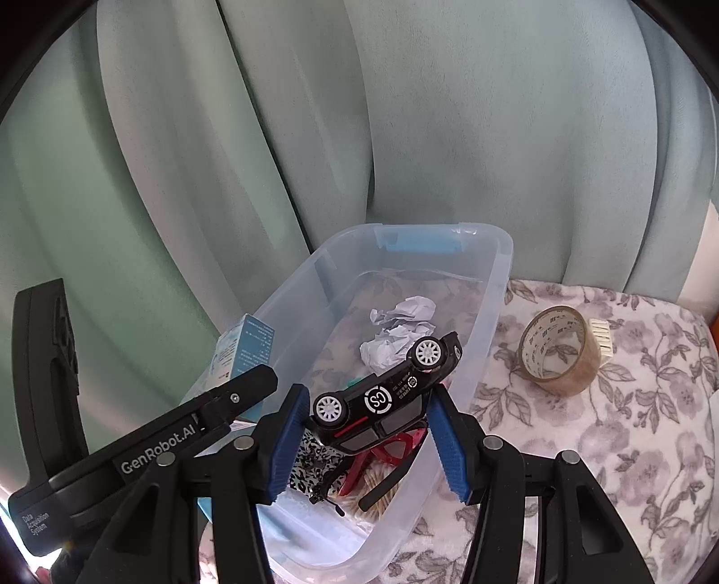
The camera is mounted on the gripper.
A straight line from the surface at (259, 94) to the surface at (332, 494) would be 46 centimeters long.
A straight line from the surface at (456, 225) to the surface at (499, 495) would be 25 centimeters long.
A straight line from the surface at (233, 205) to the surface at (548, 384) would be 39 centimeters long.
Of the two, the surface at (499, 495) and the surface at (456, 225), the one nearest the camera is the surface at (499, 495).
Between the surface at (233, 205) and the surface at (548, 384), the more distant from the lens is the surface at (233, 205).
